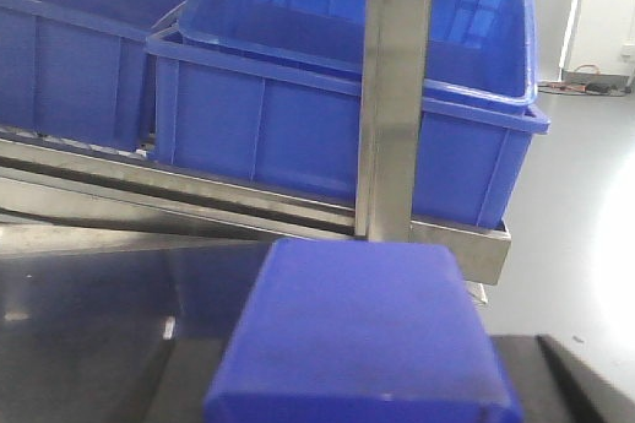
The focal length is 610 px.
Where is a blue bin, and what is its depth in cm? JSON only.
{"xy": [362, 405], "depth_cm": 7.6}
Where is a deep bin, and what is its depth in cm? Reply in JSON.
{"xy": [239, 117], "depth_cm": 70.8}
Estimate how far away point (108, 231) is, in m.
0.71
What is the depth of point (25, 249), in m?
0.66
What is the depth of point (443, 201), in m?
0.77
